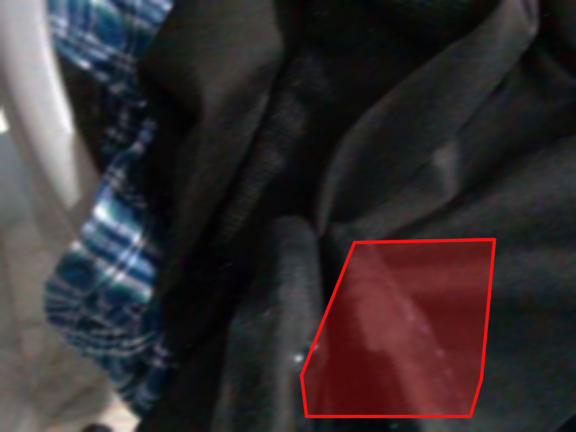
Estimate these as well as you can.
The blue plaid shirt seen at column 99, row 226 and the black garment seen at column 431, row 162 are nine centimetres apart.
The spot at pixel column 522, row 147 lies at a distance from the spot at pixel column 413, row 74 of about four centimetres.
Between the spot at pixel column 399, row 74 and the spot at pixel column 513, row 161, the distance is four centimetres.
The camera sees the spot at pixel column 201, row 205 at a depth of nine centimetres.
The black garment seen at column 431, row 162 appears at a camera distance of nine centimetres.
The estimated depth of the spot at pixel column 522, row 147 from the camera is ten centimetres.
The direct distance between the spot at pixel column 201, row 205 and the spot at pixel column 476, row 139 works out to eight centimetres.
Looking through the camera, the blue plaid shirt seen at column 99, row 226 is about ten centimetres away.
